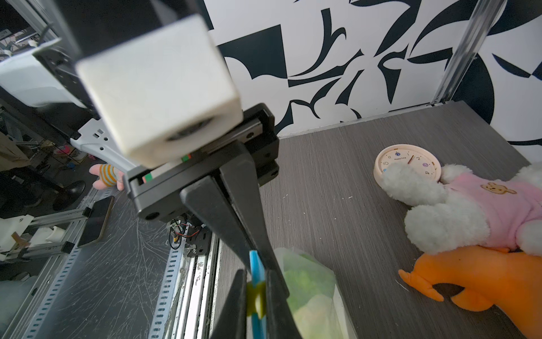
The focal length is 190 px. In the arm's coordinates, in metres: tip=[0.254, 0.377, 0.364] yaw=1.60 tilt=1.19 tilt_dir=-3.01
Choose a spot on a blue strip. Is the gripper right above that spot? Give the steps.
Blue strip: pixel (254, 261)
Spot straight below the gripper: (262, 279)
Error right in the image ~ -0.003 m
Error up in the image ~ 0.007 m
Image right, in the arm's axes = (cos(yaw), sin(yaw)) = (cos(1.60), sin(1.60)) = (-0.029, 1.000)
Image up, in the arm's axes = (-sin(yaw), cos(yaw)) = (-1.000, -0.029)
Move = error right * image right + error up * image up = -0.003 * (-0.029, 1.000) + 0.007 * (-1.000, -0.029) = (-0.007, -0.003) m
New position = tip + move = (0.254, 0.377) + (-0.007, -0.003) = (0.247, 0.374) m
Length of the move = sqrt((-0.007)**2 + (-0.003)**2) = 0.008 m
Lined up (within 0.02 m)? 0.008 < 0.02, so yes
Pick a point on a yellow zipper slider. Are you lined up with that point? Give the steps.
Yellow zipper slider: pixel (255, 296)
Spot straight below the gripper: (262, 279)
Error right in the image ~ 0.000 m
Error up in the image ~ -0.008 m
Image right, in the arm's axes = (cos(yaw), sin(yaw)) = (cos(1.60), sin(1.60)) = (-0.029, 1.000)
Image up, in the arm's axes = (-sin(yaw), cos(yaw)) = (-1.000, -0.029)
Move = error right * image right + error up * image up = 0.000 * (-0.029, 1.000) + (-0.008) * (-1.000, -0.029) = (0.008, 0.000) m
New position = tip + move = (0.254, 0.377) + (0.008, 0.000) = (0.262, 0.377) m
Length of the move = sqrt(0.008**2 + 0.000**2) = 0.008 m
Lined up (within 0.02 m)? 0.008 < 0.02, so yes
